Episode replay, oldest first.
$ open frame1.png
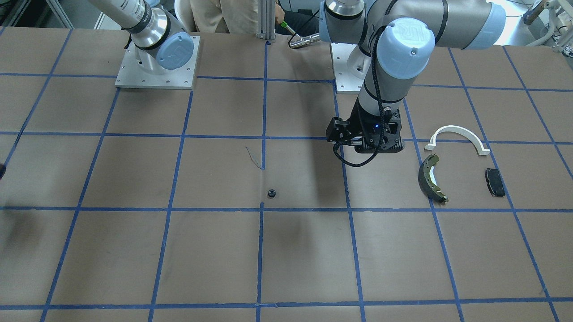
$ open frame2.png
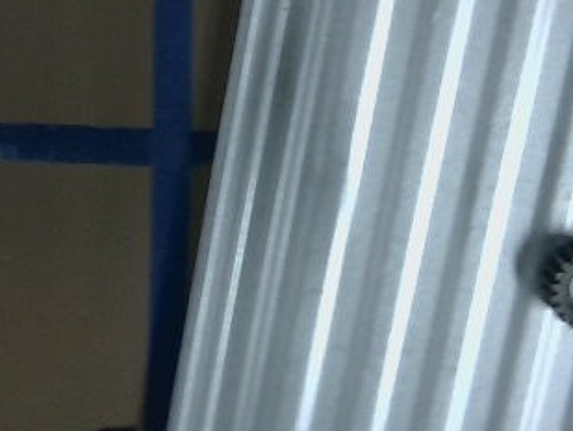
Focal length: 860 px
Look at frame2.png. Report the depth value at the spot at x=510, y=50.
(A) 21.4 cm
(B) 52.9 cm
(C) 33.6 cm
(A) 21.4 cm
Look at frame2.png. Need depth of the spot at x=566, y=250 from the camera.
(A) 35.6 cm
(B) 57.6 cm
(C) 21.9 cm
(C) 21.9 cm
